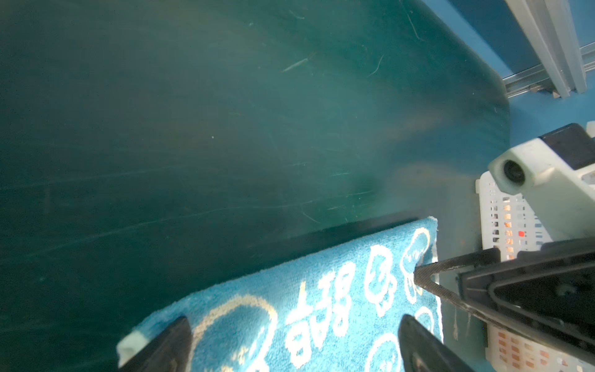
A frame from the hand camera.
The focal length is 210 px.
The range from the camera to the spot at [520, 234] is 26 centimetres.
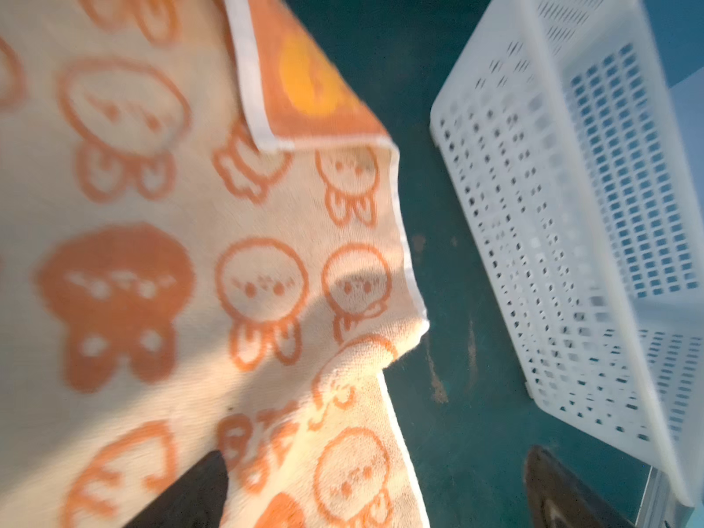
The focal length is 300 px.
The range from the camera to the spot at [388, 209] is 20 centimetres.
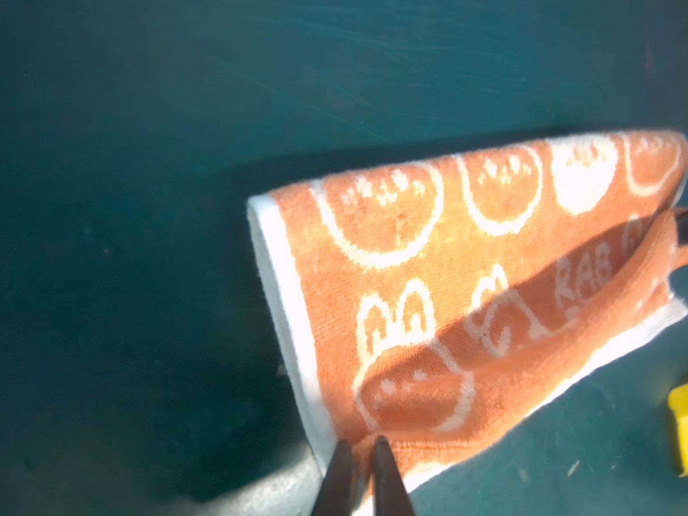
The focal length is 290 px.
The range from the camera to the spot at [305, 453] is 11 centimetres.
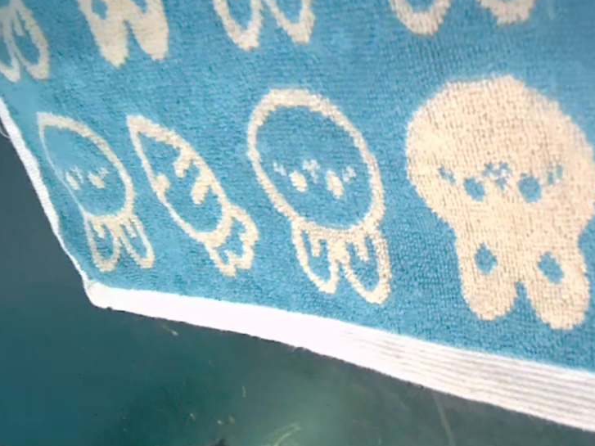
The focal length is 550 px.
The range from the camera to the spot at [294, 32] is 15 centimetres.
